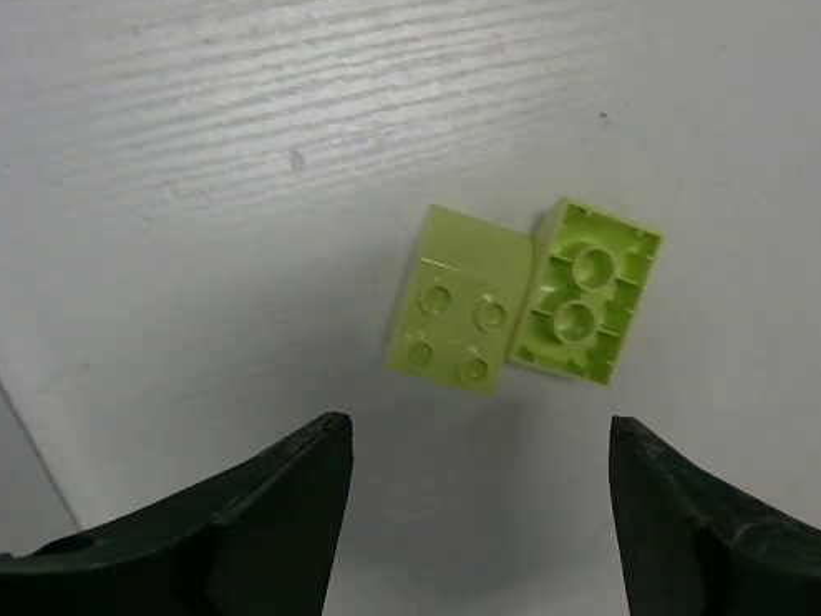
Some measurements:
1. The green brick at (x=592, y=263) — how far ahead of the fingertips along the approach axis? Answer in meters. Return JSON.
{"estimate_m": 0.056}
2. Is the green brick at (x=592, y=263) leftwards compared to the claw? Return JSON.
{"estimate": false}
